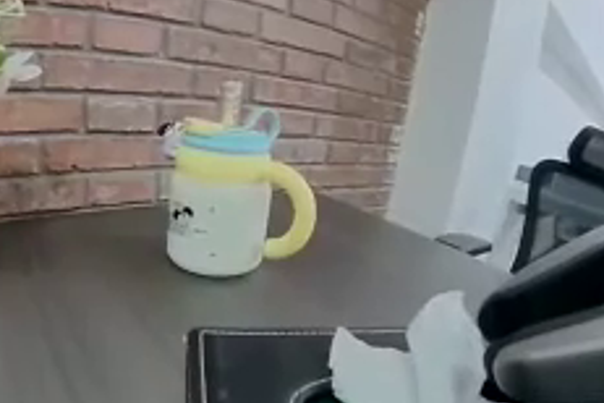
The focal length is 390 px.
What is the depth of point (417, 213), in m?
1.084
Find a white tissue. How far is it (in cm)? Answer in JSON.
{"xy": [422, 393], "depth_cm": 16.0}
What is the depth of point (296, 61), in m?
0.743
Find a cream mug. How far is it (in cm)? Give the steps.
Pixel: (223, 179)
Edges: (241, 129), (241, 273)
Size in the image = 273 - 129 = 144 px
Physical size ≈ 16.2 cm
Depth = focal length × physical size / size in the image = 390 × 16.2 / 144 = 43.9 cm
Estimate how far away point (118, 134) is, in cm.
57.7
